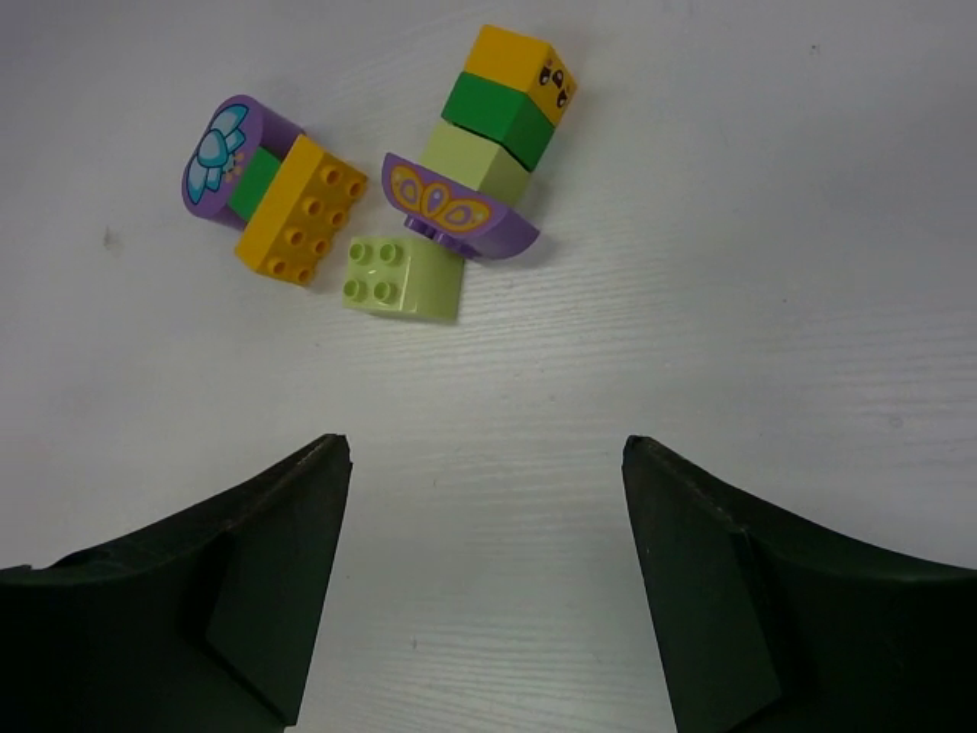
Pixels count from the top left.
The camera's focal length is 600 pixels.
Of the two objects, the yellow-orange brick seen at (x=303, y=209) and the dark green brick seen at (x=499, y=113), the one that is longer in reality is the yellow-orange brick.
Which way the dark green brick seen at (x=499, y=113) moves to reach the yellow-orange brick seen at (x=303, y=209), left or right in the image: left.
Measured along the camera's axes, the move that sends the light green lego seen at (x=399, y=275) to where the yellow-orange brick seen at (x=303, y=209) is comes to 45 millimeters left, 32 millimeters up and 17 millimeters forward.
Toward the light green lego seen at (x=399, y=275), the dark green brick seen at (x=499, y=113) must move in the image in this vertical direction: down.
